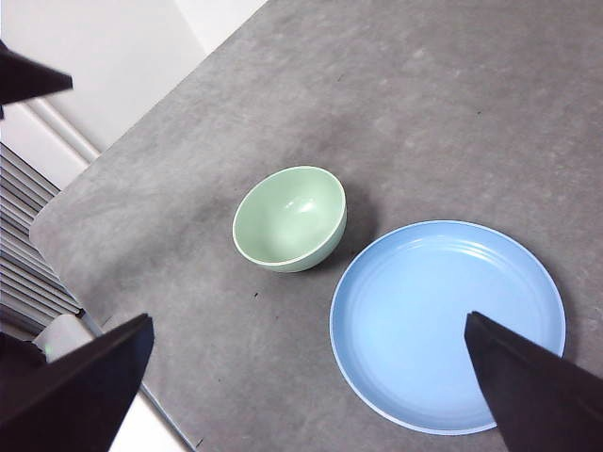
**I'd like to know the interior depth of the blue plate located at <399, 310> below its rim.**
1.7 cm

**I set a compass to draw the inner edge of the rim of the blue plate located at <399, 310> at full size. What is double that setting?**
18.8 cm

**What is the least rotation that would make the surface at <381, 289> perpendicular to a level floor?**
85 deg

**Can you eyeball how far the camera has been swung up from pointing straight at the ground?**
41 deg

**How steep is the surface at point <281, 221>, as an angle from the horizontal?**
16 deg

